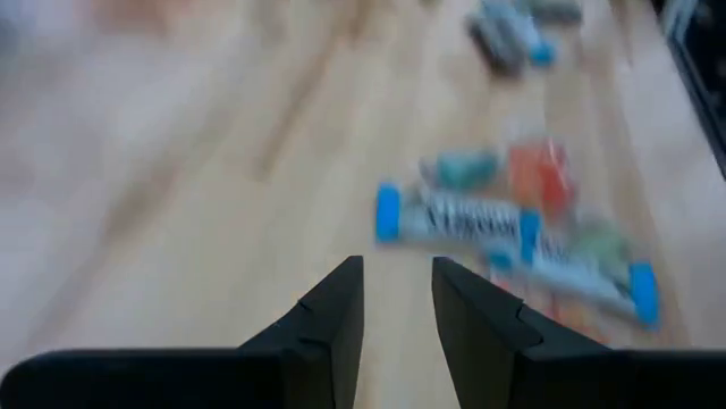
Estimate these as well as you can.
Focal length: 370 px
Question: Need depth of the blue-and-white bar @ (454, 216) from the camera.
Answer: Approximately 20.2 cm.

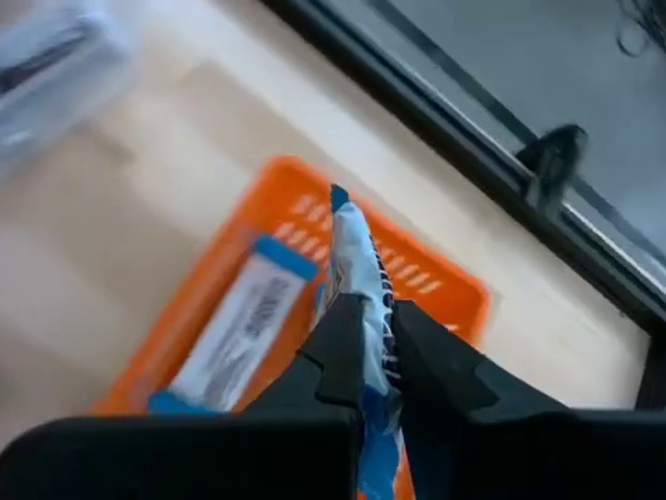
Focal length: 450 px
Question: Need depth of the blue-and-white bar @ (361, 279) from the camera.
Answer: Approximately 10.7 cm.

